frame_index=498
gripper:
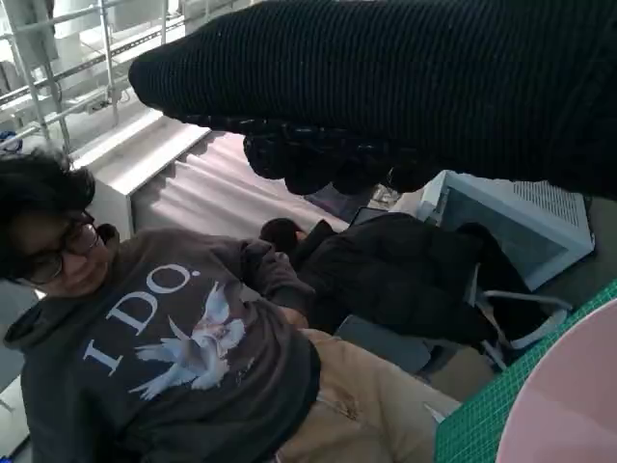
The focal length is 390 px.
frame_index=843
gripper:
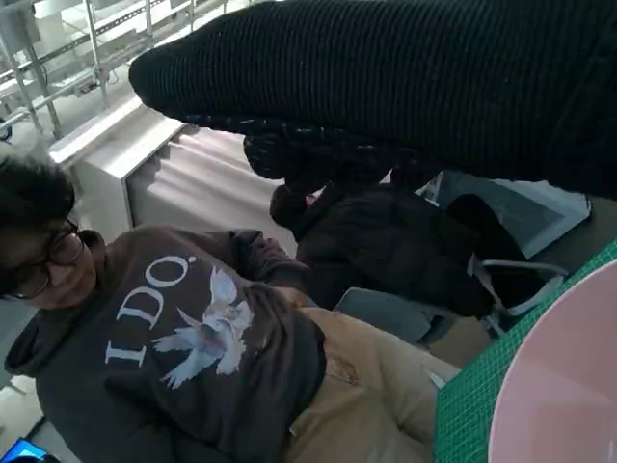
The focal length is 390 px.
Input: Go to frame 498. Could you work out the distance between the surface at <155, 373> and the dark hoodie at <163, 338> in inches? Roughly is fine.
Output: Close to 2 inches.
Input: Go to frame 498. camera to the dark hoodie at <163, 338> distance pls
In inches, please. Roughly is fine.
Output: About 23 inches.
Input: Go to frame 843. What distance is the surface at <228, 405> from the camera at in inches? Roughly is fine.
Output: About 23 inches.
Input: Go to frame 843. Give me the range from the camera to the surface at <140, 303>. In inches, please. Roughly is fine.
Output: 24 inches.
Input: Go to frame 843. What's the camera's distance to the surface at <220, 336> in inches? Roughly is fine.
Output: 25 inches.
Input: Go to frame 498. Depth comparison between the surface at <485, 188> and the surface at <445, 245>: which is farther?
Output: I think the surface at <485, 188>.
